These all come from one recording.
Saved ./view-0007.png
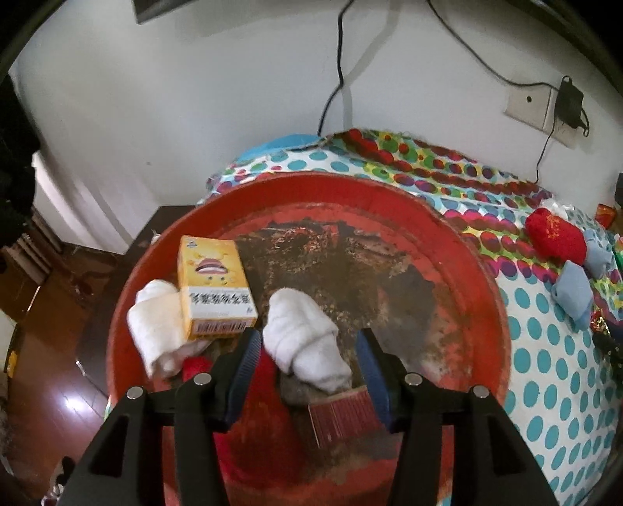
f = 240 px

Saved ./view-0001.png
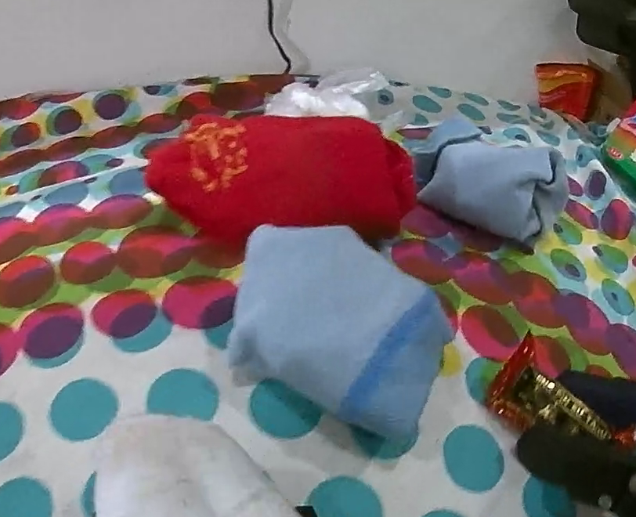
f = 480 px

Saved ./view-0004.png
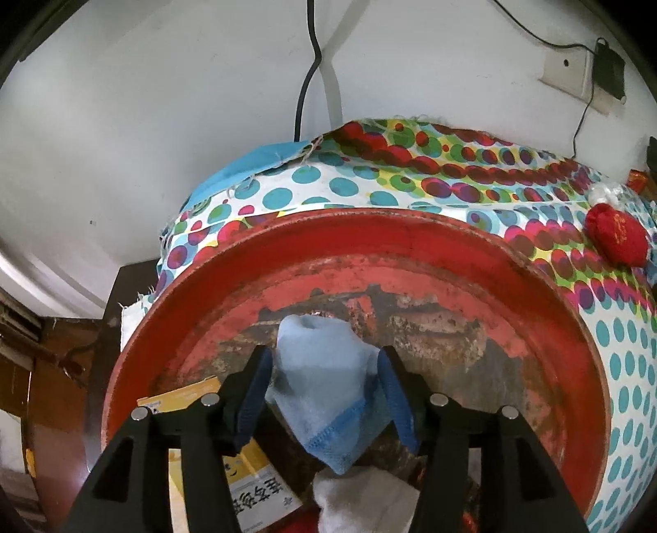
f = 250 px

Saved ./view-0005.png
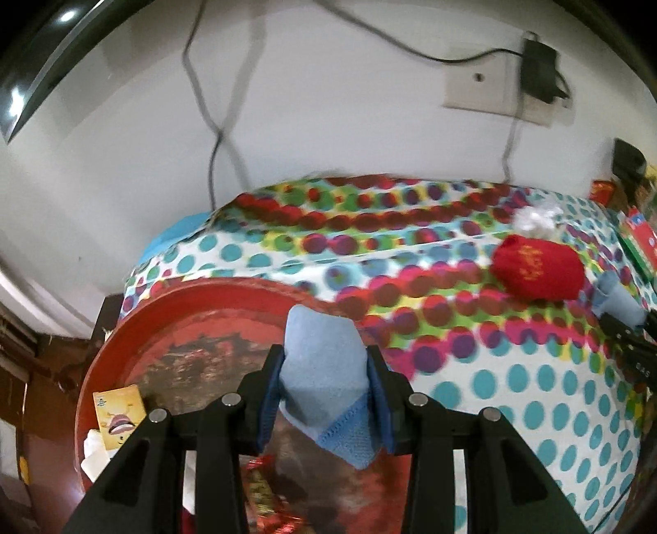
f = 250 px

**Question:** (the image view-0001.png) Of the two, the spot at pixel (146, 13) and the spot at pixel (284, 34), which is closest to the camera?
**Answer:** The spot at pixel (146, 13).

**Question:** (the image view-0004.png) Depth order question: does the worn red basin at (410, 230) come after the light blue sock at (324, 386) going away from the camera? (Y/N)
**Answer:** Y.

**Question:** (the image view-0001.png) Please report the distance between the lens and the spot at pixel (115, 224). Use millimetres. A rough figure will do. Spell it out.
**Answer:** Two hundred eleven millimetres.

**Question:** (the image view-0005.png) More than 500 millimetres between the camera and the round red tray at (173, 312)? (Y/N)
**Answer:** N.

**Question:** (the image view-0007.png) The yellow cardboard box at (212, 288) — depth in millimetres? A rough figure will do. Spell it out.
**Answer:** One hundred sixty-four millimetres.

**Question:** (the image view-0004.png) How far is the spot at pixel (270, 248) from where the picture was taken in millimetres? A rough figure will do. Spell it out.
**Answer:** One hundred sixty-seven millimetres.

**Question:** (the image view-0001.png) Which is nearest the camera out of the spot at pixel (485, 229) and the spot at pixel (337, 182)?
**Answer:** The spot at pixel (337, 182).

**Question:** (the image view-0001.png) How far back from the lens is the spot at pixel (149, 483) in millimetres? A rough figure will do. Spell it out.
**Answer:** Eighty-two millimetres.

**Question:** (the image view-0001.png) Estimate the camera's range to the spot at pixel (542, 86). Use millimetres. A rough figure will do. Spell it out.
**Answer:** Four hundred fifteen millimetres.

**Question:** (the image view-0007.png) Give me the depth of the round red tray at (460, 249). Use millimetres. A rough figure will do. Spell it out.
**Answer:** One hundred seventy-eight millimetres.

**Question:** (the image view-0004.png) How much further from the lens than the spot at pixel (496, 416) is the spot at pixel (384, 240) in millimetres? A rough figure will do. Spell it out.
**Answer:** One hundred three millimetres.

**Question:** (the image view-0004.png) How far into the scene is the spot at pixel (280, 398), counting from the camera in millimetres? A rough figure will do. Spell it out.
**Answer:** One hundred six millimetres.

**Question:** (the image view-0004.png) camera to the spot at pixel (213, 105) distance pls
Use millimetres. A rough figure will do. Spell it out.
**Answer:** Two hundred five millimetres.

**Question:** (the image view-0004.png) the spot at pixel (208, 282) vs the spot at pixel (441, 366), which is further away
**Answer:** The spot at pixel (208, 282).

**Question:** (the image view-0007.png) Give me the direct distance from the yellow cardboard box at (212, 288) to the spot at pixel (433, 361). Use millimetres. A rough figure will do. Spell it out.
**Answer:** One hundred seventy-six millimetres.

